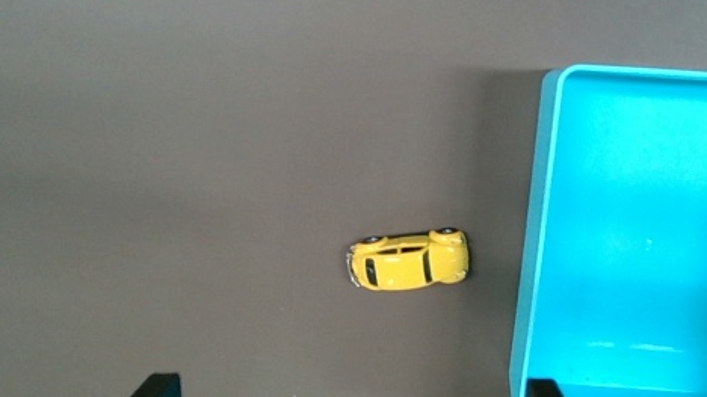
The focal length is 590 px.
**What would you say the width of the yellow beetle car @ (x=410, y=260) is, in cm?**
I'd say 4.6 cm.

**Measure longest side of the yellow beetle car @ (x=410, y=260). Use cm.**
close to 10.7 cm

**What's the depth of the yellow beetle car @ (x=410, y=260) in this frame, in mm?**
It's about 502 mm away.

